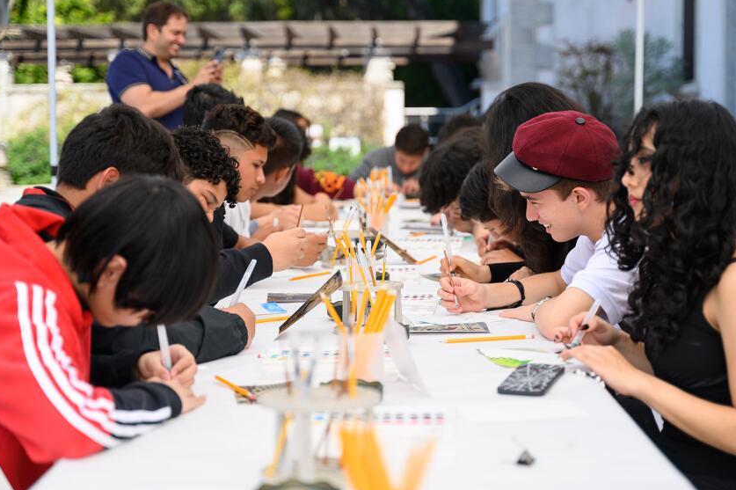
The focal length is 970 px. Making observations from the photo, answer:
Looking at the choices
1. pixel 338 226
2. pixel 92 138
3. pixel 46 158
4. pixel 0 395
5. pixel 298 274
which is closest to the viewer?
pixel 0 395

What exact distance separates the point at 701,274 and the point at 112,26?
53.2 feet

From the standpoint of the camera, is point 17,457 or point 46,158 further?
point 46,158

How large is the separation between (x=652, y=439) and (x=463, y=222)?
2.82 metres

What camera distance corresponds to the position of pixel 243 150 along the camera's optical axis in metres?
3.67

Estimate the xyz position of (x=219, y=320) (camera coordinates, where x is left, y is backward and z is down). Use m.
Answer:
(0.32, -2.07, 0.16)

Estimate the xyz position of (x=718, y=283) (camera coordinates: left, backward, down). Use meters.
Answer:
(-0.62, -1.73, 0.07)

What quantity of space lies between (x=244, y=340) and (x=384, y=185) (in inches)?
131

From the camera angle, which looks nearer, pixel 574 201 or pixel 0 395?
pixel 0 395

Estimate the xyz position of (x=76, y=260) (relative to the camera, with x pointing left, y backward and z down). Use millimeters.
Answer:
(460, -1535, 25)

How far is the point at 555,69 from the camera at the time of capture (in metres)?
14.5

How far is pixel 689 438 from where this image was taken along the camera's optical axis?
188cm

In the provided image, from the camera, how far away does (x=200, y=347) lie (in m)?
1.99

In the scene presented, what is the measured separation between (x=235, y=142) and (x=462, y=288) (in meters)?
1.39

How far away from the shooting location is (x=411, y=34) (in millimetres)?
17110

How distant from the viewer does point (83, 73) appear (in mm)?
21348

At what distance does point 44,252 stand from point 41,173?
478 inches

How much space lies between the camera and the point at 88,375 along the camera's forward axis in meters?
1.68

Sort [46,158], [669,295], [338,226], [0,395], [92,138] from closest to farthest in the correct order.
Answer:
[0,395]
[669,295]
[92,138]
[338,226]
[46,158]

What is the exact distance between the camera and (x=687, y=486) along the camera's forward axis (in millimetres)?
1274

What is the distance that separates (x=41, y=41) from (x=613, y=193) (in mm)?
16617

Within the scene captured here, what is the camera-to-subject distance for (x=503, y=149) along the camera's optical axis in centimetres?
309

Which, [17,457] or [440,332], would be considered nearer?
[17,457]
